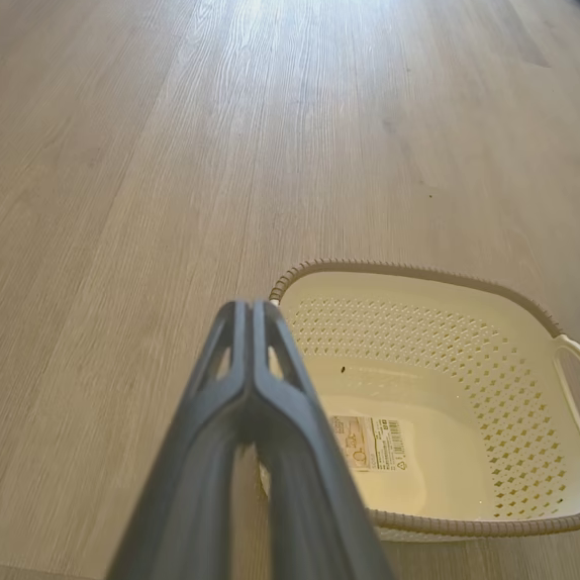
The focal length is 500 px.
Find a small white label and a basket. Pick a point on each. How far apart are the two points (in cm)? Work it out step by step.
Small white label: pixel (369, 438), depth ≈ 53.2 cm
Basket: pixel (431, 349), depth ≈ 57.2 cm
Offset in the image plane ≈ 12.0 cm
Depth offset = 57.2 − 53.2 = 4.0 cm
Straight-line distance = √(offset in the image plane² + depth offset²) = √(12.0² + 4.0²) = 12.6 cm
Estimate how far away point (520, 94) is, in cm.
115.6
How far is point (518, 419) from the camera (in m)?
0.51
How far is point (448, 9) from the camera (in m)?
1.42
